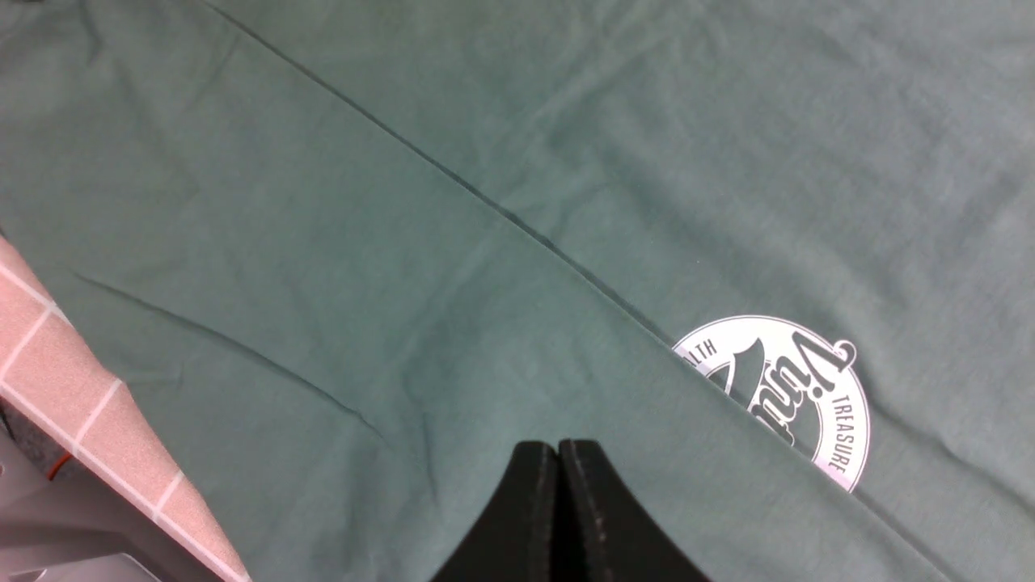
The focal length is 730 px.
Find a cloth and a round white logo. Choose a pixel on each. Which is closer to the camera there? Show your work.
Cloth: at (386, 219), depth ≈ 31.3 cm
Round white logo: at (781, 370), depth ≈ 28.4 cm
Depths: 28.4 < 31.3
Closer: round white logo
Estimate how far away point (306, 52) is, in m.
0.329
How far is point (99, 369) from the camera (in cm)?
32.6
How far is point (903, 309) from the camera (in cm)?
28.1
